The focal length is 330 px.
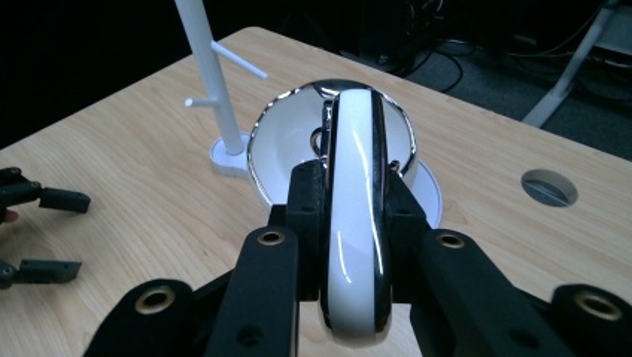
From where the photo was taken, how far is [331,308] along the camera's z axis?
0.074 m

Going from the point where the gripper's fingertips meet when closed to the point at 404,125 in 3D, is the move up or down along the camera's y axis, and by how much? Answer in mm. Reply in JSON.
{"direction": "up", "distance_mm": 47}

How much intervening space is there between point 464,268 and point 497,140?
36.0 cm

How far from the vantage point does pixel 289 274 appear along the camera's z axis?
0.062m

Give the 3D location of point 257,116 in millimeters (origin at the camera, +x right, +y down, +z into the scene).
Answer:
(-77, -81, 429)

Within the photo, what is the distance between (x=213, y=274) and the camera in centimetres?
28.3

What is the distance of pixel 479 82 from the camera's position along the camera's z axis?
1.555 metres

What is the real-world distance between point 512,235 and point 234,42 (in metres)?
0.520

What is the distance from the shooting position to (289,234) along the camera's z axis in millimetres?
75

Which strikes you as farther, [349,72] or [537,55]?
[537,55]

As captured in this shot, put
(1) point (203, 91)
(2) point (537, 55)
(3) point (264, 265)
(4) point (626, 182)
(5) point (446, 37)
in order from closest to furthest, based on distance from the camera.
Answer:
1. (3) point (264, 265)
2. (4) point (626, 182)
3. (1) point (203, 91)
4. (2) point (537, 55)
5. (5) point (446, 37)

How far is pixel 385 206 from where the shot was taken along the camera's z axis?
8.4 centimetres

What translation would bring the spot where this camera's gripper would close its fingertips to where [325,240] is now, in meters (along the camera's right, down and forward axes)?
(-0.006, 0.009, -0.033)

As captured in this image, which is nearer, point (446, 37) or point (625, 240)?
point (625, 240)

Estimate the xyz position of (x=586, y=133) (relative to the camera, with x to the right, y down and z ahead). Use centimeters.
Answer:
(109.4, -18.2, 129.7)

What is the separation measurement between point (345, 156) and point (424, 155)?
29.5cm

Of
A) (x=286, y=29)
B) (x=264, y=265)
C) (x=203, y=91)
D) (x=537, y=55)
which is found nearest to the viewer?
(x=264, y=265)

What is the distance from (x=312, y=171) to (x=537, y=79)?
1843 mm

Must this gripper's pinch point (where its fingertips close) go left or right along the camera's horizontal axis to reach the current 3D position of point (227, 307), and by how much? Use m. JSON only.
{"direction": "left", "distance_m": 0.024}

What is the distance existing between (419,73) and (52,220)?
1.620 metres

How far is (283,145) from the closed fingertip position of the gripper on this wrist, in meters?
0.204

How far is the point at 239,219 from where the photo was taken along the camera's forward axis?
321mm

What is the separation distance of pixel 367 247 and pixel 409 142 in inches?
7.15

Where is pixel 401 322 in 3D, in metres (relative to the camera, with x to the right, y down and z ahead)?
(0.066, 0.110, 0.247)

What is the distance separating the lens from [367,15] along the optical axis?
1.418m

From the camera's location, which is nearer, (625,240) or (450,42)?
(625,240)

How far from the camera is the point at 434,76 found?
1.604 m
